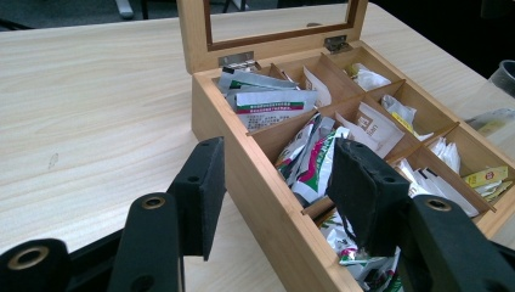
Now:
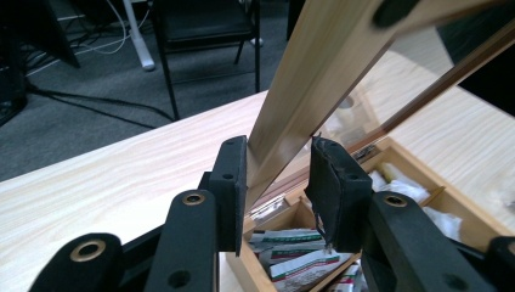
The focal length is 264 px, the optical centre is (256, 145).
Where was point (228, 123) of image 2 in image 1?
hidden
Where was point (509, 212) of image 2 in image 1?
hidden
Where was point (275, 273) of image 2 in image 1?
[240, 102]
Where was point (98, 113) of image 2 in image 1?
hidden
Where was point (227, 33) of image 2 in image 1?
out of view
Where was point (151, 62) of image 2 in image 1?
[129, 10]
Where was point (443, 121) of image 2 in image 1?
[412, 60]
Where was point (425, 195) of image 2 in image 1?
[388, 82]
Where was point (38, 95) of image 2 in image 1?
out of view
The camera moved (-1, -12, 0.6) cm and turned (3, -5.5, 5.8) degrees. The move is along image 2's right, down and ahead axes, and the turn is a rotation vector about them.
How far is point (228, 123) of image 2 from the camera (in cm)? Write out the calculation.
Match in image 1: hidden, so can't triangulate
Depth ≈ 42.6 cm
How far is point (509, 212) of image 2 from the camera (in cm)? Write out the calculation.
Match in image 1: hidden, so can't triangulate
Depth ≈ 34.2 cm
